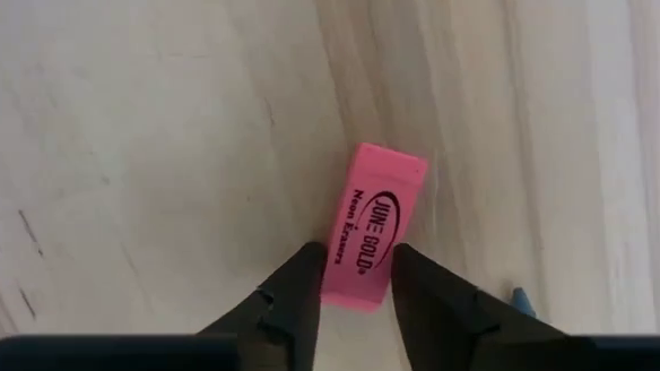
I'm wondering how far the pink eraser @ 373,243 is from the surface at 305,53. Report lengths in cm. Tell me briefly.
~4.6 centimeters

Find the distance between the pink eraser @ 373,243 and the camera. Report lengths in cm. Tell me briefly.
Its depth is about 8.8 centimeters.

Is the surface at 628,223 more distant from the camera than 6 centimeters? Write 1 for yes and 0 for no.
1

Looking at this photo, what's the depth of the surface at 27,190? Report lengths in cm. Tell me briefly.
Estimated at 8.4 centimeters.

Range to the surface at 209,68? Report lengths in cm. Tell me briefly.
About 8.2 centimeters from the camera.

